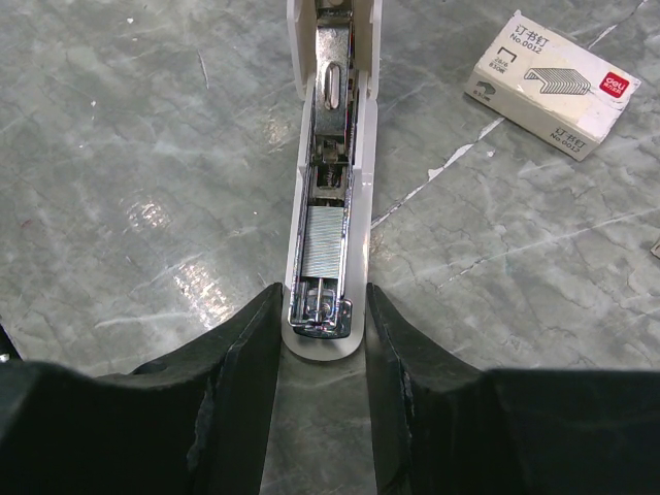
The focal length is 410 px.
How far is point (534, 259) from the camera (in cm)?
15.2
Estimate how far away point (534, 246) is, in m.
0.153
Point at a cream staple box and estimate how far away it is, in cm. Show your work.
Pixel: (560, 92)
Endpoints: (488, 48), (613, 123)
Size in the image = sqrt((613 - 488)^2 + (123 - 48)^2) = 146 px
Real size ≈ 5.3 cm
Depth = focal length * real size / size in the image = 410 * 5.3 / 146 = 14.9 cm
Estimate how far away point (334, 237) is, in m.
0.131
